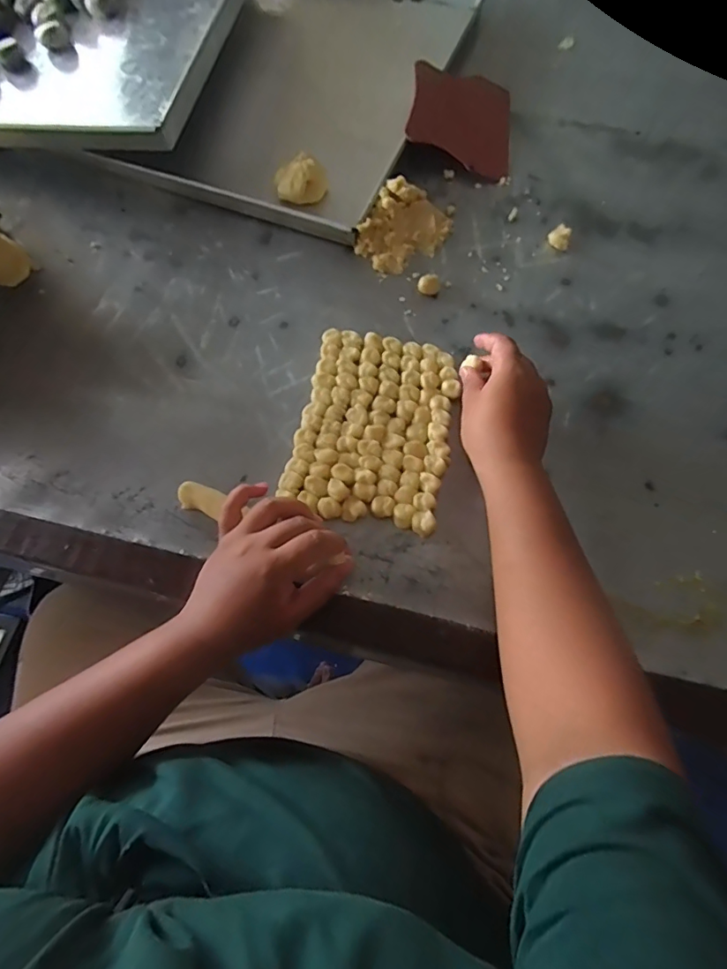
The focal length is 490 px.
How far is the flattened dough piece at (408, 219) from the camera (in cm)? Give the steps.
Edge pixels: (425, 193), (373, 269)
Actual size ~ 10.7 cm
Size in the image = sqrt((425 - 373)**2 + (269 - 193)**2) = 92 px
Distance from the camera = focal length * actual size / size in the image = 490 * 10.7 / 92 = 57.0 cm
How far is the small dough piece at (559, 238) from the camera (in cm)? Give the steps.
Edge pixels: (560, 223), (561, 252)
Actual size ~ 3.4 cm
Size in the image = sqrt((561 - 560)**2 + (252 - 223)**2) = 29 px
Distance from the camera = focal length * actual size / size in the image = 490 * 3.4 / 29 = 57.4 cm
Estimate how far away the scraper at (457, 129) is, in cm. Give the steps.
Edge pixels: (417, 62), (504, 177)
Actual size ~ 18.6 cm
Size in the image = sqrt((504 - 417)**2 + (177 - 62)**2) = 144 px
Distance from the camera = focal length * actual size / size in the image = 490 * 18.6 / 144 = 63.3 cm
